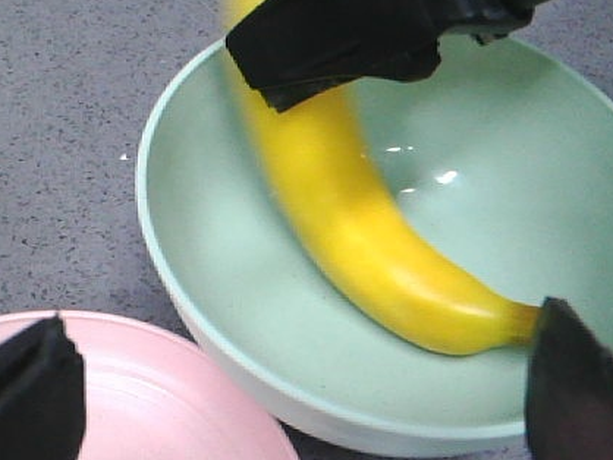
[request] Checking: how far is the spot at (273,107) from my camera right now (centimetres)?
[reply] I'd estimate 26.2 centimetres.
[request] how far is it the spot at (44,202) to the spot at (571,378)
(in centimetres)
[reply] Looks like 30.2 centimetres.
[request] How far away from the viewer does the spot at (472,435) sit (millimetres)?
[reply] The spot at (472,435) sits about 200 millimetres away.
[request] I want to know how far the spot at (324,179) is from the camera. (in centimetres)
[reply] 28.3 centimetres, roughly.
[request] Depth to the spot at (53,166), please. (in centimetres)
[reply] 36.6 centimetres from the camera.
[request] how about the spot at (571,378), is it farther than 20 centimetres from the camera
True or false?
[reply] False.
